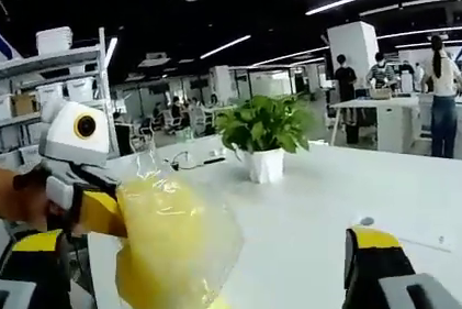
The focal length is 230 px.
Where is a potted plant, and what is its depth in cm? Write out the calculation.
Position in the image: (265, 128)
Endpoints: (243, 151), (302, 105)
Apparent size = √((302 − 243)² + (151 − 105)²) = 75 px
Real size ≈ 27.6 cm
Distance from the camera = focal length × real size / apparent size = 230 × 27.6 / 75 = 84.6 cm
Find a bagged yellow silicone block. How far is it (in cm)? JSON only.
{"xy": [177, 257], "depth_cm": 10.4}
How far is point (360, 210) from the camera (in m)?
0.494
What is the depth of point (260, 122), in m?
0.733
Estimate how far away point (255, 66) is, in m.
5.648
